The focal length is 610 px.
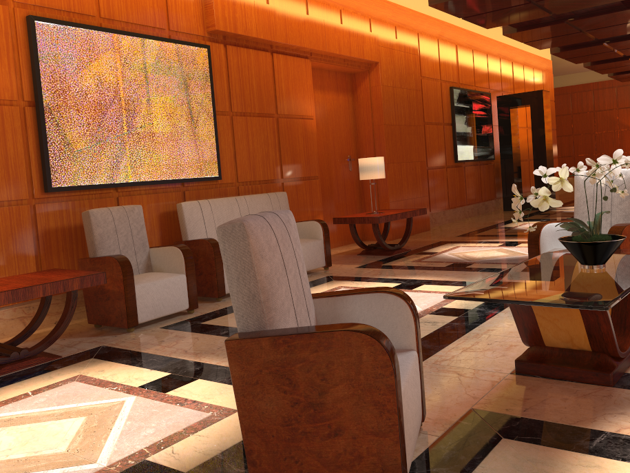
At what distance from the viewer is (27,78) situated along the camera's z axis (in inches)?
197

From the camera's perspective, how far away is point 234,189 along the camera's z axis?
6912mm

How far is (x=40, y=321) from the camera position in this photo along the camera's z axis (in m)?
4.51

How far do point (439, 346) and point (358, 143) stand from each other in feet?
20.4

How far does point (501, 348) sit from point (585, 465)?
4.70 feet

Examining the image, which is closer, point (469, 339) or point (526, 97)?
point (469, 339)

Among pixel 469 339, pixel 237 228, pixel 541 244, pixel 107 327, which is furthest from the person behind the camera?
pixel 107 327

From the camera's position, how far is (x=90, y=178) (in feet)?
17.8

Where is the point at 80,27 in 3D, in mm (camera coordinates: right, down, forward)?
(-2056, -1824, 5311)

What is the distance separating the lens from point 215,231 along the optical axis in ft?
20.3

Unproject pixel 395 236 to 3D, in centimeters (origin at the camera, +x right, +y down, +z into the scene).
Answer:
(126, 0, 953)

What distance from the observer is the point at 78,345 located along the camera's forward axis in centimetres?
452

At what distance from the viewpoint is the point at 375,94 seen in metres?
9.29

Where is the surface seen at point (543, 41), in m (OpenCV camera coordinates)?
(4.33, -3.69, 11.35)

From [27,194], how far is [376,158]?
13.9 feet

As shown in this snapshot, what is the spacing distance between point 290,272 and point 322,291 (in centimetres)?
349

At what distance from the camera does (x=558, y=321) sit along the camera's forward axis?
3012mm

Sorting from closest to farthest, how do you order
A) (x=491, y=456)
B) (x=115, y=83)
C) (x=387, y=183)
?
(x=491, y=456), (x=115, y=83), (x=387, y=183)

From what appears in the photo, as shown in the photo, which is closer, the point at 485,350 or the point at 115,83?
the point at 485,350

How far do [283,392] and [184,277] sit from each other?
10.9ft

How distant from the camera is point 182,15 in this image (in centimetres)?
630

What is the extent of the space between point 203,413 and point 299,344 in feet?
3.99

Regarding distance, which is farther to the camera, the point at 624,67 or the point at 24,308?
the point at 624,67
